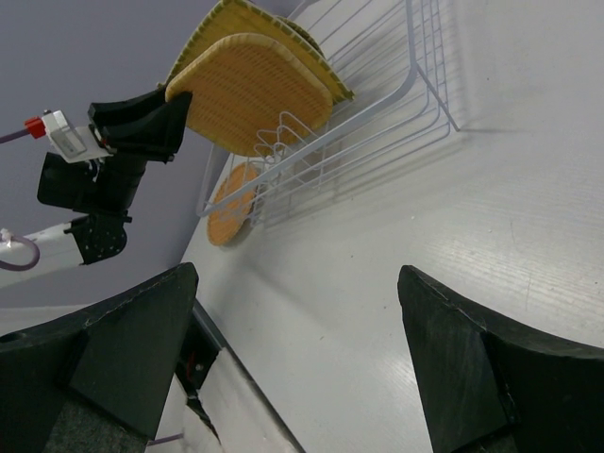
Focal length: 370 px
Prompt: Next: the spot at (478,187) or the spot at (99,210), which is closer to the camera?
Response: the spot at (478,187)

Prompt: Find the distance between the spot at (219,239) and the camera. Report lengths in inches.
Response: ~28.5 inches

Prompt: Give me the range from the camera to the spot at (581,262). Report lengths in inches.
Response: ~10.4 inches

Prompt: Distance of the spot at (450,266) from the lens? Report lengths in inches.
Response: ~13.5 inches

